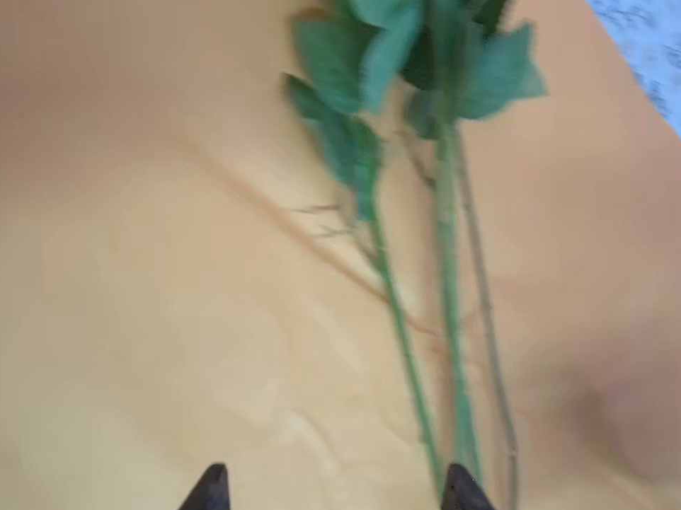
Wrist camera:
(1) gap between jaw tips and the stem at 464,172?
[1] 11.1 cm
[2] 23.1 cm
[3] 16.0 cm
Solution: [2]
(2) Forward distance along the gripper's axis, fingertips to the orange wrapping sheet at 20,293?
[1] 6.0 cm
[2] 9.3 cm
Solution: [2]
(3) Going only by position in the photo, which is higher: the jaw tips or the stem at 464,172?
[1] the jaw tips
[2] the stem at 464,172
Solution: [2]
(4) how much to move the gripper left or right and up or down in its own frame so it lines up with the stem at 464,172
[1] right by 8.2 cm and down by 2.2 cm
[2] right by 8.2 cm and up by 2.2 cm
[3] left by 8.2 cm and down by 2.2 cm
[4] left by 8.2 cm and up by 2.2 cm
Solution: [1]
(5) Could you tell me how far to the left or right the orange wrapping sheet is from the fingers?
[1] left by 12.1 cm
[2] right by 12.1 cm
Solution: [1]
